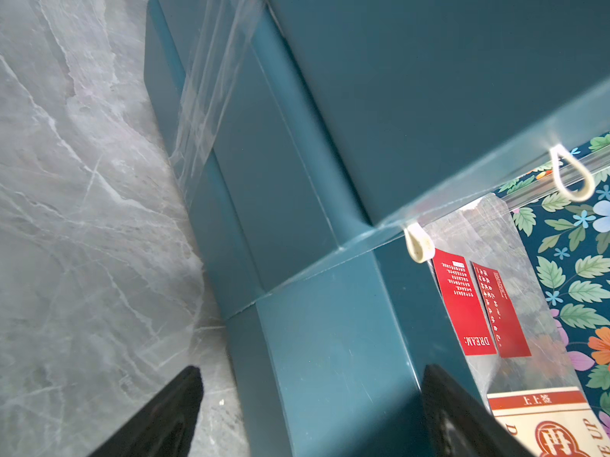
The lateral shift required before the jaws line up with the red postcard near x=451, y=271 is 20.7 centimetres right.
The red postcard near x=451, y=271 appears at a camera distance of 39.7 centimetres.
